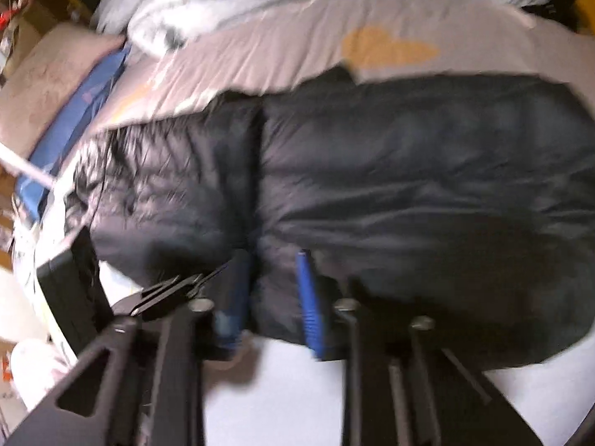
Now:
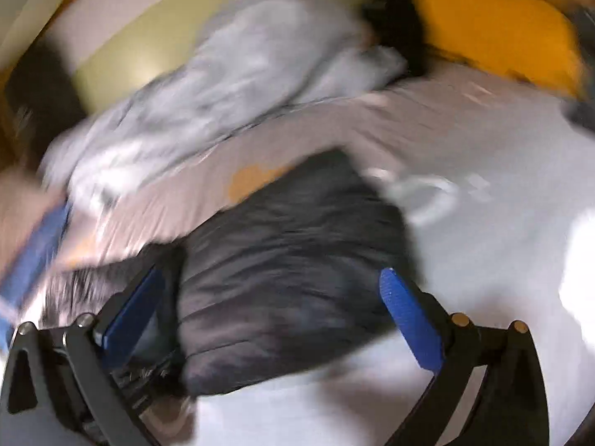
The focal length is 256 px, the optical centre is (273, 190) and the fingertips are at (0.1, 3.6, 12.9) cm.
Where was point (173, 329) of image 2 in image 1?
[245, 227]
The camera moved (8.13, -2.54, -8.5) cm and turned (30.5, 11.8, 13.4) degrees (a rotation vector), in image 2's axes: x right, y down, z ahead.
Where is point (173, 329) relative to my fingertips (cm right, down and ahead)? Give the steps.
Same point in image 1: (245, 227)
Lens distortion: too large to triangulate
Depth by eye ≈ 22.6 cm
Right of the camera ≈ -10.6 cm
Down from the camera ≈ 14.6 cm
From the fingertips = (right, down, depth) − fingertips = (-10.6, 14.6, 22.6) − (0.1, 3.6, 12.9) = (-10.7, 11.0, 9.7) cm
Would the fingertips close on that exact spot? no
